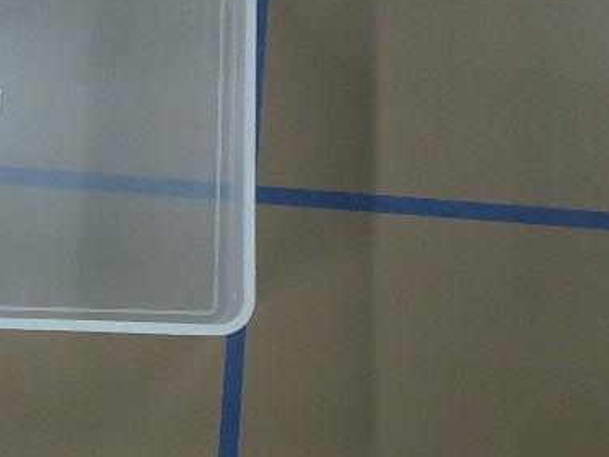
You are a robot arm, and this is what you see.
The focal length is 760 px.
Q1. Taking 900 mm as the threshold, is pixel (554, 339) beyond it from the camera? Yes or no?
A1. no

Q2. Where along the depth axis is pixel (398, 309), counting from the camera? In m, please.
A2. 0.410 m

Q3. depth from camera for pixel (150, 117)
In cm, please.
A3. 41.6 cm

